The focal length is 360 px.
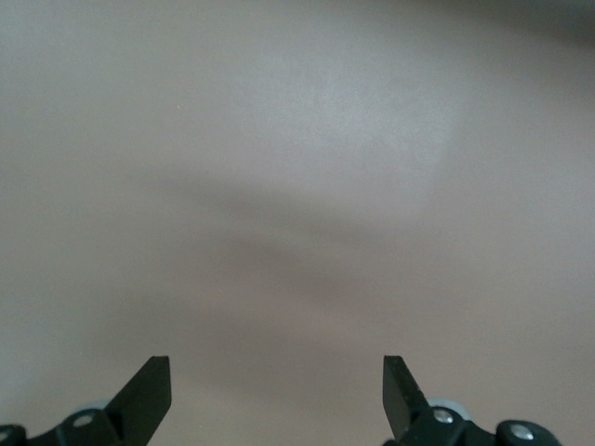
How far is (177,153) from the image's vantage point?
53.0cm

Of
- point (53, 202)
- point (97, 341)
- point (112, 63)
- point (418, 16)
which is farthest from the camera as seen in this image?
point (97, 341)

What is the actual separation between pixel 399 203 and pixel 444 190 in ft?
0.221

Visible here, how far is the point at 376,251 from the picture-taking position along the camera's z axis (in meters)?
0.547

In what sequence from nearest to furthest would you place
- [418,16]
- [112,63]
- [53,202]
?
1. [418,16]
2. [112,63]
3. [53,202]

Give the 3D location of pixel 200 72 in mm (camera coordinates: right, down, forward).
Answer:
(-141, -218, 504)

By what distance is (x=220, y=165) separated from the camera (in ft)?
1.742

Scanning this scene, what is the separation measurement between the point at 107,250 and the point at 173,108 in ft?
0.812

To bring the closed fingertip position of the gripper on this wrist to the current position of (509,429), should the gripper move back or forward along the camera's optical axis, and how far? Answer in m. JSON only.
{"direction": "back", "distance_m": 0.068}

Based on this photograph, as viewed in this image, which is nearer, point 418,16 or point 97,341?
point 418,16

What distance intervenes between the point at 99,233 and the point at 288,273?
305 mm

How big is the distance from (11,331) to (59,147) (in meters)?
0.333

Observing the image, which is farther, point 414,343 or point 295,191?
point 414,343

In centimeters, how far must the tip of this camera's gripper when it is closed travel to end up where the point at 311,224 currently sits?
38.5

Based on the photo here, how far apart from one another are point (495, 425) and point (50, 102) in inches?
34.15

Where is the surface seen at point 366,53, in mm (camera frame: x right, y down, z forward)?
(90, -237, 488)

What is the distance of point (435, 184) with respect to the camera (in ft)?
1.709

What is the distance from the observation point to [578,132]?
0.495 m

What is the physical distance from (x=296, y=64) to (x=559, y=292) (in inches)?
20.42

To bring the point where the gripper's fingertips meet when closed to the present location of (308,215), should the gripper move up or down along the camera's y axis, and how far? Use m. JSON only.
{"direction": "up", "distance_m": 0.080}

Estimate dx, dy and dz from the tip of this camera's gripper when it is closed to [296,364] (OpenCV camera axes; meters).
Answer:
(0.003, 0.165, 0.429)

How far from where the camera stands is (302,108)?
1.665 feet

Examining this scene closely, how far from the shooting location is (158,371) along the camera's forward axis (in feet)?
0.451

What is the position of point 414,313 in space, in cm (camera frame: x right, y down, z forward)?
(17.9, 13.6, 56.5)

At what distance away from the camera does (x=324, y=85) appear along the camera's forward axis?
1.639 ft

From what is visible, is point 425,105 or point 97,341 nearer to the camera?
point 425,105

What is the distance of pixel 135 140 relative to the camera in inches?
20.83
